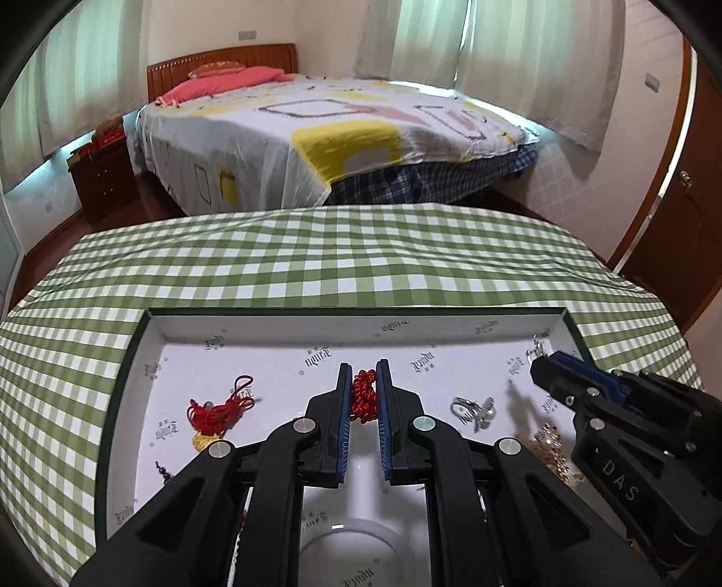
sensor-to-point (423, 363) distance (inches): 7
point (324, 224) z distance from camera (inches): 12
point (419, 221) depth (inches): 13
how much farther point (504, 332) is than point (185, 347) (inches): 1
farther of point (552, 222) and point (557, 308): point (552, 222)
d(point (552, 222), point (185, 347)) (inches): 70
